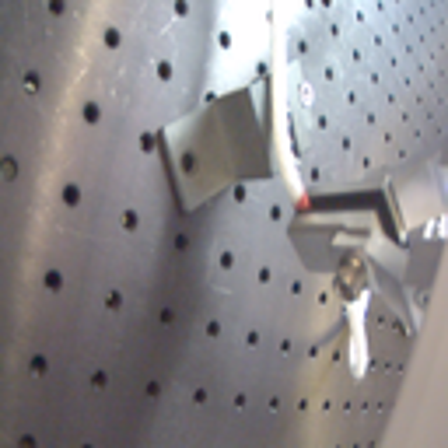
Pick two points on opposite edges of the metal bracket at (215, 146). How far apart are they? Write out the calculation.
Physical size: about 4.2 cm
Edge pixels: (167, 166), (267, 125)
Size in pixels = sqrt((267 - 167)^2 + (166 - 125)^2) = 108 px
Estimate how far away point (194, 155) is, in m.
0.154
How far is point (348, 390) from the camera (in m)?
0.234
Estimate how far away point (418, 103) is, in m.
0.291
